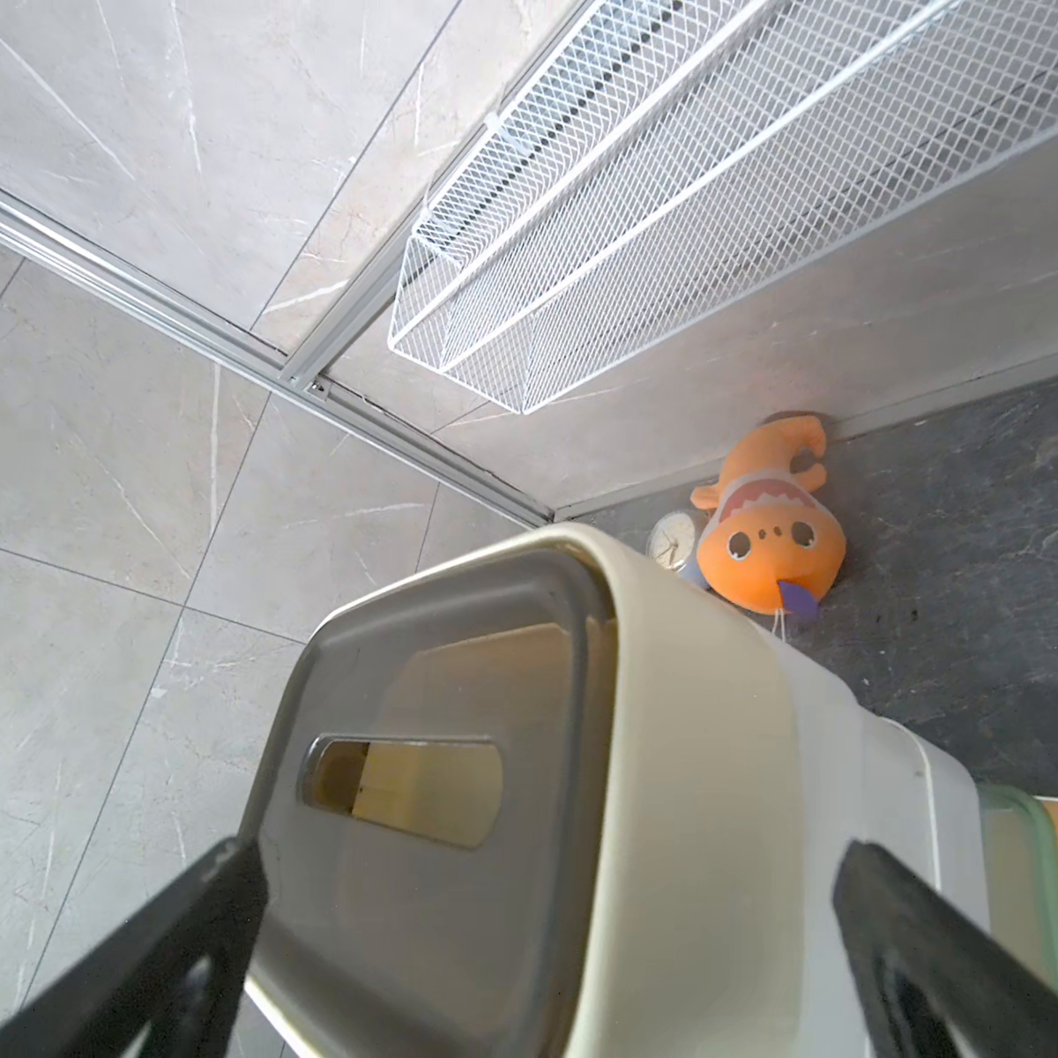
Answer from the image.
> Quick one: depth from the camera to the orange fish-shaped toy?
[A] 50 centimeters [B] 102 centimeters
[A]
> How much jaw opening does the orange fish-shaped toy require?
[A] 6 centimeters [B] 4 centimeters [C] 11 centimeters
[C]
